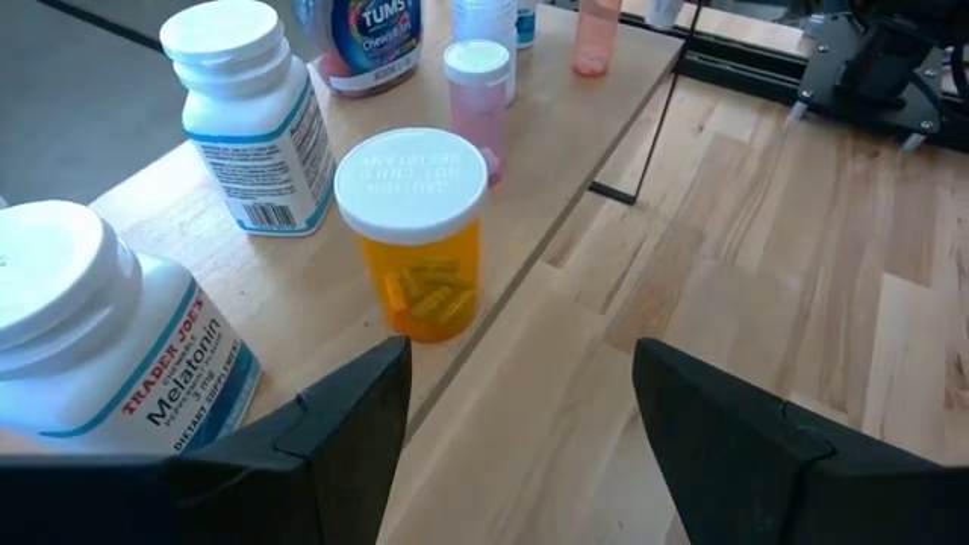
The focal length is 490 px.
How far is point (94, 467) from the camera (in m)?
0.034
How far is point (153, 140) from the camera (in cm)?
187.4
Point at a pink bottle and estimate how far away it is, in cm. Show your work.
Location: (476, 58)
Opposite edges: (451, 112), (504, 112)
Size in the image = 504 − 451 = 53 px
True size ≈ 2.3 cm
Depth = focal length × true size / size in the image = 490 × 2.3 / 53 = 21.3 cm
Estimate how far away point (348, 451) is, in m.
0.069
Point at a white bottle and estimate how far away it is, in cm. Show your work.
Location: (250, 114)
Opposite edges: (191, 139), (315, 99)
Size in the image = √((315 − 191)² + (139 − 99)²) = 130 px
True size ≈ 4.7 cm
Depth = focal length × true size / size in the image = 490 × 4.7 / 130 = 17.7 cm
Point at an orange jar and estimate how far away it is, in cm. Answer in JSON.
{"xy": [412, 176], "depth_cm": 14.4}
